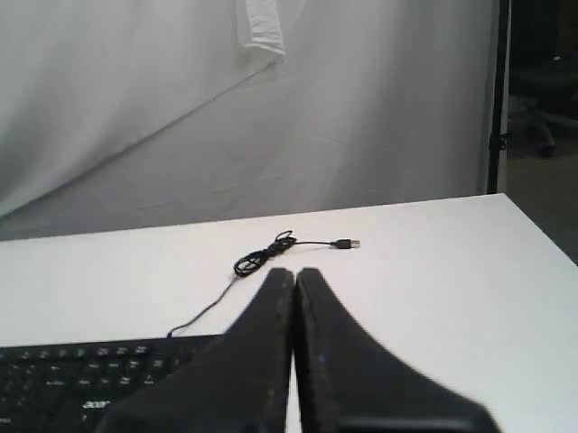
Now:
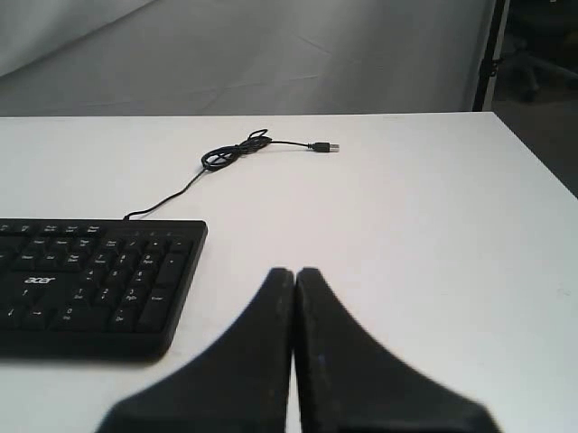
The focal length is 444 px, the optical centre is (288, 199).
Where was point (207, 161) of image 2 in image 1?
[239, 267]
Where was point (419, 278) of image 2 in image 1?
[447, 378]
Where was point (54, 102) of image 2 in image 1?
[95, 211]
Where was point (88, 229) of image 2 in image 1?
[137, 350]
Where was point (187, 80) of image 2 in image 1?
[214, 180]
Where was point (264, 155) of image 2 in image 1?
[291, 256]
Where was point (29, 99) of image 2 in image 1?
[73, 211]
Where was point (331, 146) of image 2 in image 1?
[352, 242]
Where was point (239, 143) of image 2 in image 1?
[267, 247]
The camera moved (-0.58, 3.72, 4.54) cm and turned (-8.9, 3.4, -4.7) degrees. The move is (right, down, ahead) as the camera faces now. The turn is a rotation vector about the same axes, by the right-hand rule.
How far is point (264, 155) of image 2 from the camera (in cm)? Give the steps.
In image 1: (291, 256)
Lens distortion: small
Without the rotation = (291, 256) rotated by (8.9, -3.4, 4.7) degrees = (263, 186)
Shift in y = 186 - 155 = 31 px
Pixels from centre = 186 - 199 = -13 px
Depth = (focal length * move down - pixels from centre * move ahead) / shift = (444 * 3.72 - (-13) * 4.54) / 31 = (1651.68 - (-59.02)) / 31 = 1710.7 / 31 = 55.2 cm
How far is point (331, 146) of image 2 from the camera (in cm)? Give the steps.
In image 1: (352, 242)
Lens distortion: small
Without the rotation = (352, 242) rotated by (8.9, -3.4, 4.7) degrees = (324, 177)
Shift in y = 177 - 146 = 31 px
Pixels from centre = 177 - 199 = -22 px
Depth = (focal length * move down - pixels from centre * move ahead) / shift = (444 * 3.72 - (-22) * 4.54) / 31 = (1651.68 - (-99.88)) / 31 = 1751.56 / 31 = 56.5 cm
